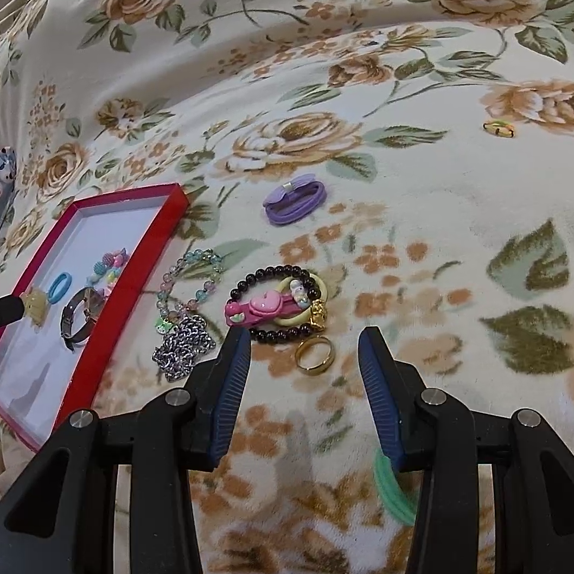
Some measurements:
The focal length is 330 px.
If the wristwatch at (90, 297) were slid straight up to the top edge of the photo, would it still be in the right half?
No
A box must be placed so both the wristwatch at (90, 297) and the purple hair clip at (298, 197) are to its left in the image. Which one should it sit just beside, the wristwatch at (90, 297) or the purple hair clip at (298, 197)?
The purple hair clip
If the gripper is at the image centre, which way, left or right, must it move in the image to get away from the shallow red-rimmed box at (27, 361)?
Right
